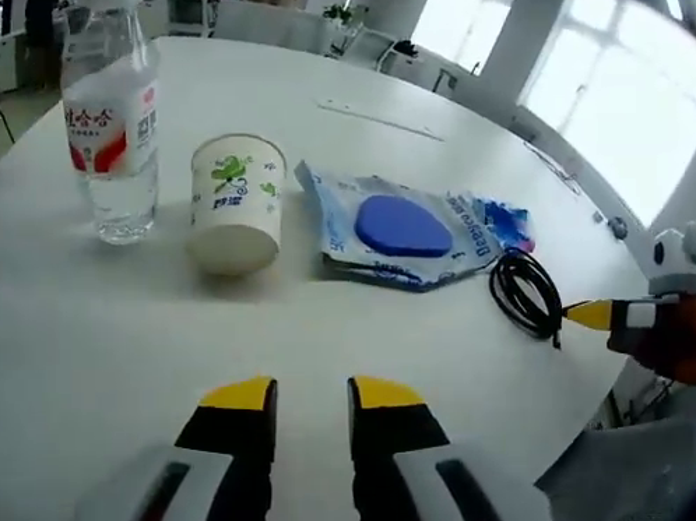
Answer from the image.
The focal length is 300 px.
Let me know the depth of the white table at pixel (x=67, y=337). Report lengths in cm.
12.4 centimetres.

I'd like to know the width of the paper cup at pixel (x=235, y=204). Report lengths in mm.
55 millimetres.

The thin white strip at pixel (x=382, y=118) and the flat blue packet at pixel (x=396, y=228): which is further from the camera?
The thin white strip.

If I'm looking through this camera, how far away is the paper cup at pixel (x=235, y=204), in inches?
6.2 inches.

